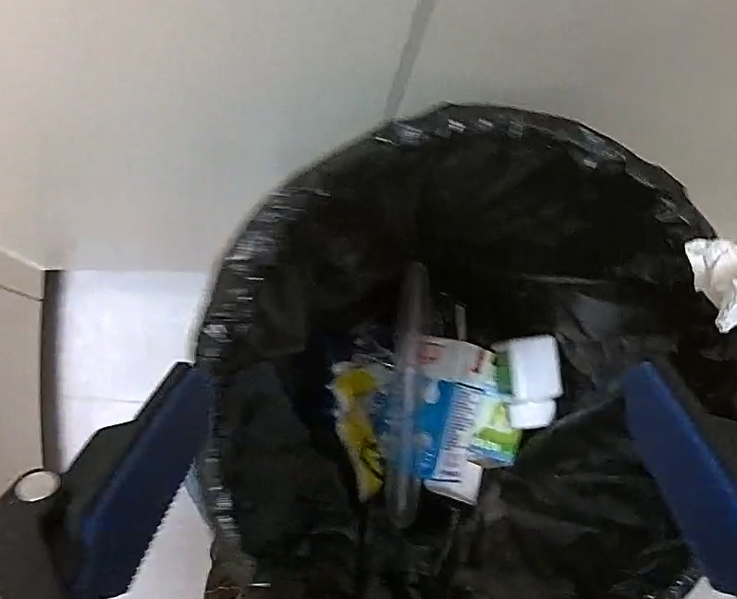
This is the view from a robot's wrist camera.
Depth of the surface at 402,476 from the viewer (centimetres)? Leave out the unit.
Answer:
40.8
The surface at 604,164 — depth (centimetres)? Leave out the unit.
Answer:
25.7
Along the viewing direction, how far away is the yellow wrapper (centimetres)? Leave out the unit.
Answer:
41.6
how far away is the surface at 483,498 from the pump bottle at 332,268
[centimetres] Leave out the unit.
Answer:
can't see any pump bottle
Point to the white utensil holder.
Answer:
white utensil holder not visible
